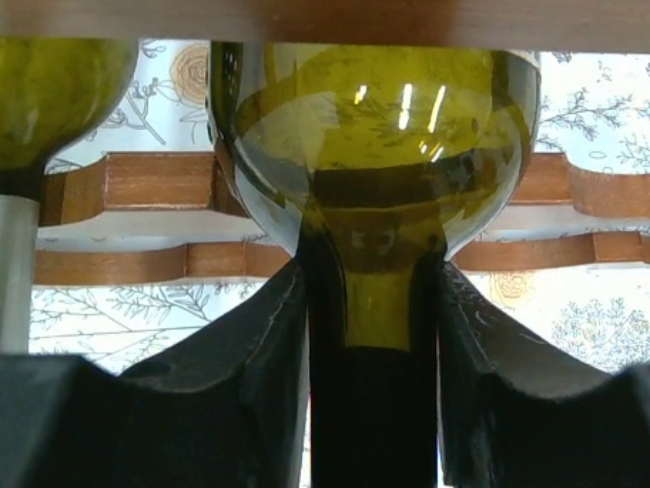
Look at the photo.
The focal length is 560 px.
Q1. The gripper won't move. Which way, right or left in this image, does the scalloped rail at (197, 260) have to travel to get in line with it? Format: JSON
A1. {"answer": "right"}

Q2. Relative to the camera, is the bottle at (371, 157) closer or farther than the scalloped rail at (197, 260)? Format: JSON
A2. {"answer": "closer"}

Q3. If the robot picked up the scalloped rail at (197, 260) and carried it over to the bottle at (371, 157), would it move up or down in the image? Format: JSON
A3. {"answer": "up"}

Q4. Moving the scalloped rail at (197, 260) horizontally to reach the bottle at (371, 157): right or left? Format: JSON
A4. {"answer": "right"}

